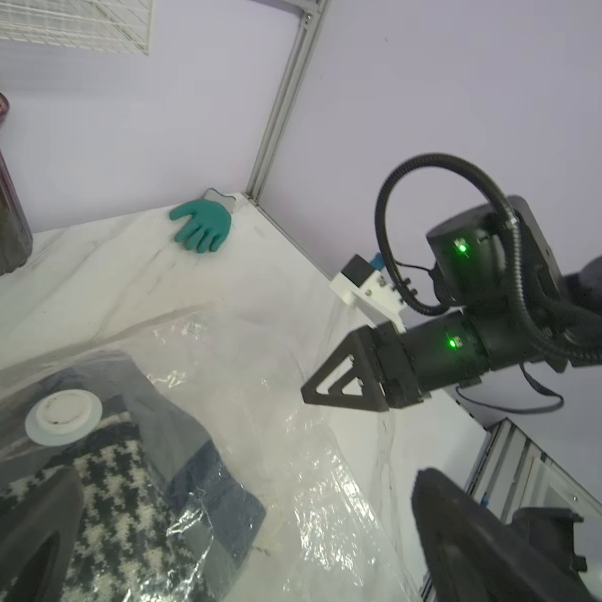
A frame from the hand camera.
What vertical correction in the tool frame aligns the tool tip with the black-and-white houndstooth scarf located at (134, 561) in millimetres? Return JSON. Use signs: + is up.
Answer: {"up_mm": -161}
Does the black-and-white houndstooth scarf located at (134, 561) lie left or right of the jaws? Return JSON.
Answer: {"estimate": "left"}
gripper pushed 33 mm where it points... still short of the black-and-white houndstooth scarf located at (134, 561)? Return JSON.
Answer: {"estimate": true}
